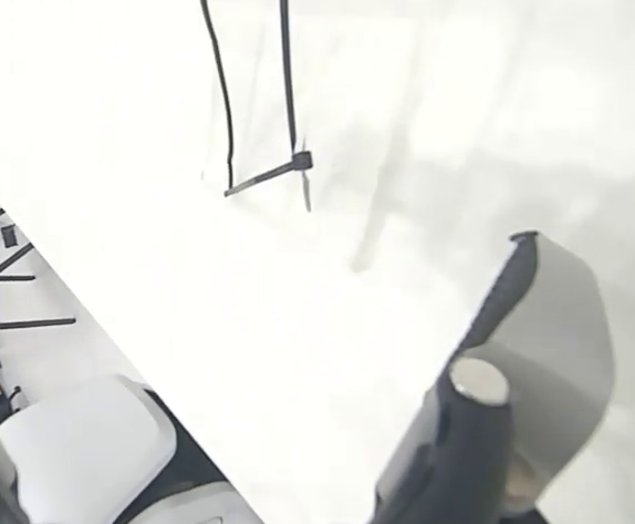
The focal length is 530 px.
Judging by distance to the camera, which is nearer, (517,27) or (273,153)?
(517,27)

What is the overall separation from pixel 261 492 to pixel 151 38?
24.3 centimetres

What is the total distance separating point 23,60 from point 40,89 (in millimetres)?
30

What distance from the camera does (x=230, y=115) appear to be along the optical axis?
8.04 inches

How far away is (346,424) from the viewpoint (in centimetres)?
21.9

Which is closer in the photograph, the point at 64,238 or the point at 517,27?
the point at 517,27

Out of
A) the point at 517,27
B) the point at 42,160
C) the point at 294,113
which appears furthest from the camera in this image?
the point at 42,160

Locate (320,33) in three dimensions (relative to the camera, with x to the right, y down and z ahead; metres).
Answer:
(0.000, -0.075, 0.167)

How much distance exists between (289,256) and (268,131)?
0.168 feet

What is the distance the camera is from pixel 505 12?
5.24 inches

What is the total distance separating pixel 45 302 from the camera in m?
2.65

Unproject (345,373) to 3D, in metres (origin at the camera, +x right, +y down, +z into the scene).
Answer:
(0.010, 0.045, 0.210)

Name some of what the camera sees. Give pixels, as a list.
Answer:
- black zip ties (288, 55)

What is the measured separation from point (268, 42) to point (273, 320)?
4.62 inches

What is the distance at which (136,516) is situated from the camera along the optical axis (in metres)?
0.52

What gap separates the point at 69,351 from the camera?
105.39 inches

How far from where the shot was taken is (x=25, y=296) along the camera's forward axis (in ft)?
9.34

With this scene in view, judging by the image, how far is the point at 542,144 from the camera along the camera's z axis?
0.14 meters
